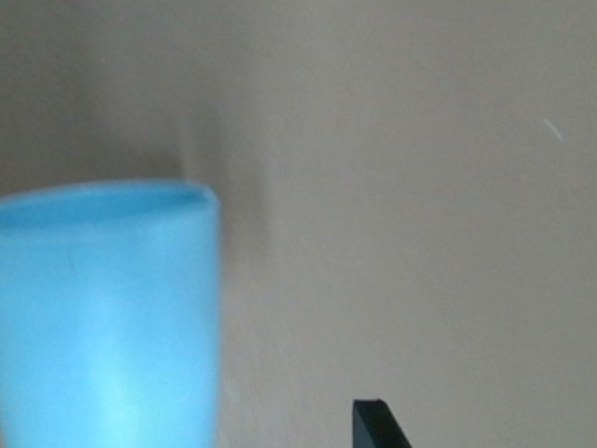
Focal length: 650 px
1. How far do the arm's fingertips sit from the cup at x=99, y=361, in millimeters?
21 mm.
